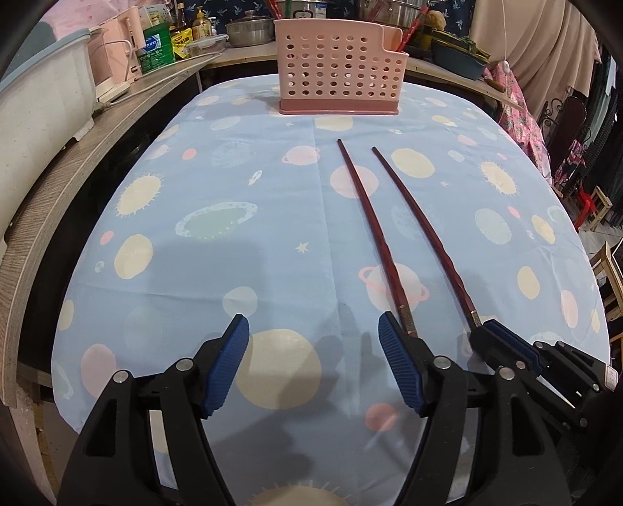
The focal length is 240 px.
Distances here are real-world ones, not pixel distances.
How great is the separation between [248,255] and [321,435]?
13.3 cm

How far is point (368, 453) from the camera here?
3.96 inches

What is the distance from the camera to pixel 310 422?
11.3cm

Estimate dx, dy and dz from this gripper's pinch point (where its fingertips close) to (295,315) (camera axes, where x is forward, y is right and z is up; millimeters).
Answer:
(20, -10, -6)

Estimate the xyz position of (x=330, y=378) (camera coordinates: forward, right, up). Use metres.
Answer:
(0.129, 0.011, -0.075)

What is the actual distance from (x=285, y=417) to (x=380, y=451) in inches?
2.41

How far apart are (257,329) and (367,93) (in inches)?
12.95

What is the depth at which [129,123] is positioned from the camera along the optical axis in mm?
227

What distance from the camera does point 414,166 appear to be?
23.6 centimetres

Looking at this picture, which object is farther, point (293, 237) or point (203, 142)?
point (203, 142)

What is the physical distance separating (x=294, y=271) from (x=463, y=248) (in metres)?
0.15

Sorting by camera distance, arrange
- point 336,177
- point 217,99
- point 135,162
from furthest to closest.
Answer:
point 135,162, point 217,99, point 336,177

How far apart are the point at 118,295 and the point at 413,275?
24.1cm

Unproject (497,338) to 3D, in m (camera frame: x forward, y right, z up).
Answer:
(0.111, 0.118, -0.055)

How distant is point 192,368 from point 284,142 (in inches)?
9.95

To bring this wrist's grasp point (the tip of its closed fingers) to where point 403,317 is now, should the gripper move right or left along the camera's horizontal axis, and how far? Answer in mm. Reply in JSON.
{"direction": "right", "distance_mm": 60}

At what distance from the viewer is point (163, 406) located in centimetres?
4.7

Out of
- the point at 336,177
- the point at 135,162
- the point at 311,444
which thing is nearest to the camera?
the point at 311,444

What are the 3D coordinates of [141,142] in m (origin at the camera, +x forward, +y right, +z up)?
(0.404, -0.394, 0.253)

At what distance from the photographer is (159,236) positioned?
0.18m

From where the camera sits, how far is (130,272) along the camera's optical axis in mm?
164

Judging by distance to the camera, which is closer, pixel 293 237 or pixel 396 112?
pixel 293 237

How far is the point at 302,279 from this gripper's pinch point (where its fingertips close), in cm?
3.8

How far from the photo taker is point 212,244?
180 mm

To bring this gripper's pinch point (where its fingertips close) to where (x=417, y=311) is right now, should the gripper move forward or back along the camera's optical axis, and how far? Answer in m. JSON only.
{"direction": "forward", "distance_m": 0.020}

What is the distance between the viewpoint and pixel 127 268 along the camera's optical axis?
166 mm
